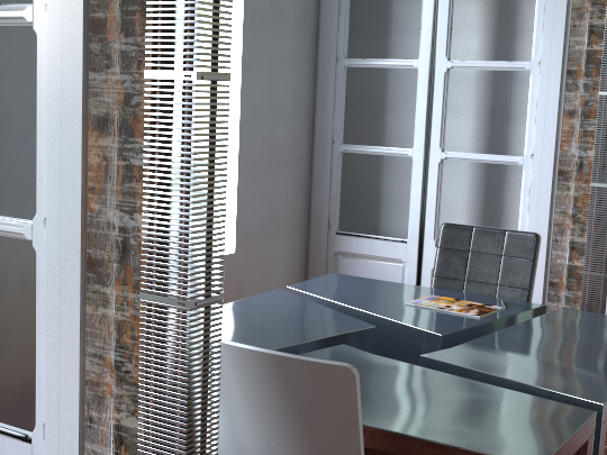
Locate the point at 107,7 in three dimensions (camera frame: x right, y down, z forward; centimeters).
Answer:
(-36, -40, 179)

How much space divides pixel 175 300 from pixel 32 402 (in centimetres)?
51

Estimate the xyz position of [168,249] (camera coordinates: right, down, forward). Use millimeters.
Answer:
(-242, 40, 1767)

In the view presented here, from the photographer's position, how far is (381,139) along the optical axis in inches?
212

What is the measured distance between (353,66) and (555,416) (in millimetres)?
2804

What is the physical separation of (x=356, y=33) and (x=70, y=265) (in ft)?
12.2

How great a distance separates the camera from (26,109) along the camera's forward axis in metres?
1.97

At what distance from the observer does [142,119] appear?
70.0 inches

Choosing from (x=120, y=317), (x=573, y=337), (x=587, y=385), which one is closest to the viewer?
(x=120, y=317)

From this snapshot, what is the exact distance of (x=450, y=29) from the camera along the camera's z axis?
477cm

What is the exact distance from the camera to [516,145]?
16.5 feet

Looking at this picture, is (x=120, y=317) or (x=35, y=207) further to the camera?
(x=35, y=207)

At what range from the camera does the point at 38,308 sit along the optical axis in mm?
1988

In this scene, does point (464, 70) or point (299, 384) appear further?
point (464, 70)

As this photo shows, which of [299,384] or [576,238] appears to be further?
[576,238]

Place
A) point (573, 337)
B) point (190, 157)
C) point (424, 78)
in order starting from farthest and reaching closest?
point (424, 78)
point (573, 337)
point (190, 157)

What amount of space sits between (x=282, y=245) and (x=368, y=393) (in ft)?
7.89

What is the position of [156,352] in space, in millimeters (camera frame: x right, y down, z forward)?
(-267, 227, 1796)

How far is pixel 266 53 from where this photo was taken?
473 centimetres

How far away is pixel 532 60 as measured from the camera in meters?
4.59

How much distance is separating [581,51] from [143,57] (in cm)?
313

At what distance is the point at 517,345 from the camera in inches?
130

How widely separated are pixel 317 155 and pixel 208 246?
11.3ft
